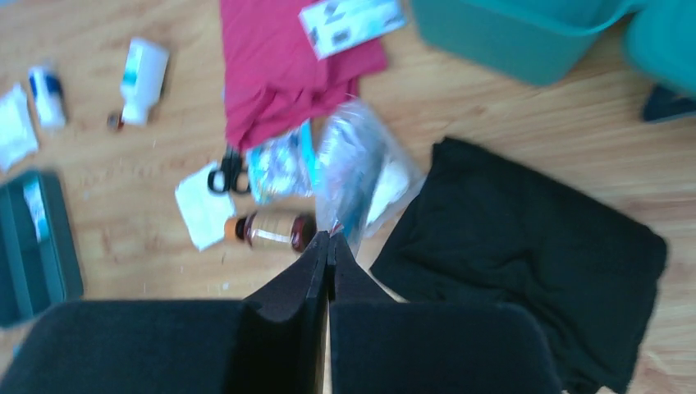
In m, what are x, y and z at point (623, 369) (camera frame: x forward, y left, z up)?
(0.258, -0.206, -0.129)

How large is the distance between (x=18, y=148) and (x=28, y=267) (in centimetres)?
19.4

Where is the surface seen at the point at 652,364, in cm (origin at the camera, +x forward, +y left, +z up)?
(29.8, -26.2, -14.5)

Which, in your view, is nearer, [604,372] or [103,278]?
[604,372]

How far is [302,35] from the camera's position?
38.5 centimetres

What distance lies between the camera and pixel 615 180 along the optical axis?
12.28 inches

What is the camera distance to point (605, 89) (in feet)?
1.041

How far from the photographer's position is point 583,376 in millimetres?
278

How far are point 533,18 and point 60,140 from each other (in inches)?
25.27

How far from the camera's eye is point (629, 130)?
310 millimetres

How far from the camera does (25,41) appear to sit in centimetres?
57.1

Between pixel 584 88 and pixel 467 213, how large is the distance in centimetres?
16.0

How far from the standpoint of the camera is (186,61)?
1.532 ft

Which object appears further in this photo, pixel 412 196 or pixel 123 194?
pixel 123 194

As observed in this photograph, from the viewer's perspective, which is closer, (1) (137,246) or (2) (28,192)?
(1) (137,246)

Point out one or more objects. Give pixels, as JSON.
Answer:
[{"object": "clear plastic packet", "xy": [354, 169]}]

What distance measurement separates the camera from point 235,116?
39.8 centimetres

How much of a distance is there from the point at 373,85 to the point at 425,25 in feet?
0.295
